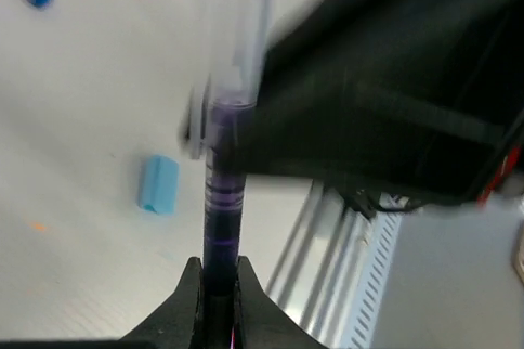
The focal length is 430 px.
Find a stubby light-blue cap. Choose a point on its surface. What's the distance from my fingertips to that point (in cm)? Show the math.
Where the fingertips would meet: pixel (219, 266), depth ≈ 14.9 cm
Stubby light-blue cap: pixel (160, 172), depth ≈ 29.4 cm
Forward = object depth - fingertip depth = 29.4 - 14.9 = 14.5 cm
Right of the fingertips ≈ -4.2 cm
Down from the fingertips ≈ -4.6 cm
Straight-line distance = sqrt(forward^2 + right^2 + down^2) = sqrt(14.5^2 + (-4.2)^2 + (-4.6)^2) = 15.8 cm
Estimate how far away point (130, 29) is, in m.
0.328
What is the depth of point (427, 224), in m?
0.535
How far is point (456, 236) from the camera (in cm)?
57.6
